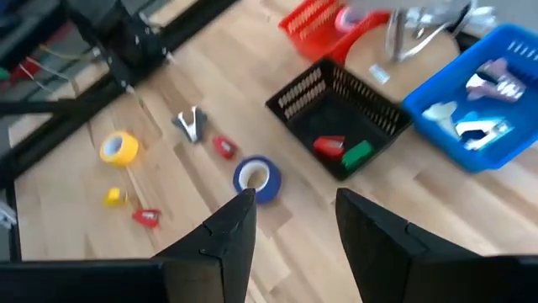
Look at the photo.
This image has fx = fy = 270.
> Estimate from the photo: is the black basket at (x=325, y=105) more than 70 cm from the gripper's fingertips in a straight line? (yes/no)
no
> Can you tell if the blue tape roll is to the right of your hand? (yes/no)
no
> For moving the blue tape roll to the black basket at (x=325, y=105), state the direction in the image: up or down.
up
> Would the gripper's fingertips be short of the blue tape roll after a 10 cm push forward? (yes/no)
yes
